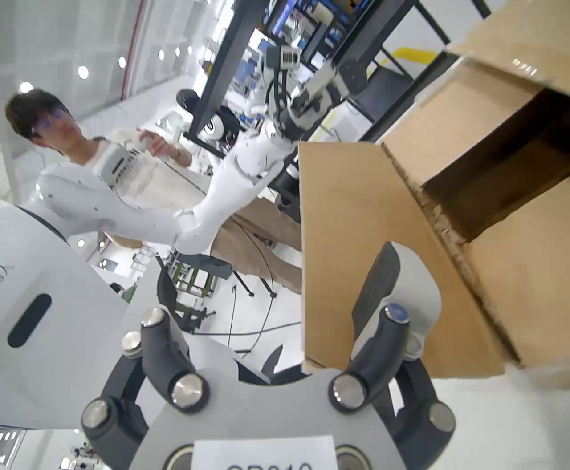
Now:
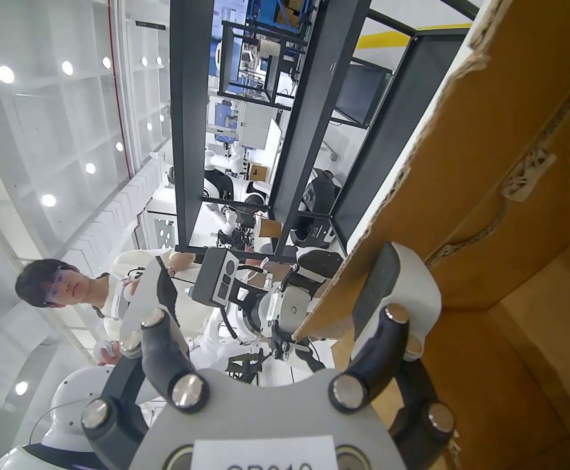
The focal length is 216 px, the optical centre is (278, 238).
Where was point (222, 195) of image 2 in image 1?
[226, 134]
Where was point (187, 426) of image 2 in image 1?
on the gripper
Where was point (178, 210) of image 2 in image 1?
[204, 93]
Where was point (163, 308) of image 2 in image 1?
on the gripper
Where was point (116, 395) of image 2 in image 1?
on the gripper
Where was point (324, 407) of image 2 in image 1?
on the gripper
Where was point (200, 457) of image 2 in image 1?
on the gripper
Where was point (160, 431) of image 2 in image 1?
on the gripper
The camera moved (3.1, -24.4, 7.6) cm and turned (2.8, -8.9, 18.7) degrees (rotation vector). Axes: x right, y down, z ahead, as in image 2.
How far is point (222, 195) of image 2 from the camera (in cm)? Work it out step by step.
Match in image 1: (226, 134)
Lens distortion: small
Without the rotation = (226, 134) rotated by (-2.8, 8.9, -18.7) degrees = (234, 165)
Disparity in y = 165 - 195 = -30 px
Pixels from centre = 165 - 238 = -73 px
Depth = (focal length * move down - pixels from centre * move ahead) / disparity = (216 * (-24.4) - (-73) * 7.6) / (-30) = (-5270.4 - (-554.8)) / (-30) = -4715.6 / (-30) = 157.2 cm
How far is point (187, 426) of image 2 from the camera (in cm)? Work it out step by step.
Match in image 1: it moves with the camera, so can't triangulate
Depth ~ 5.3 cm
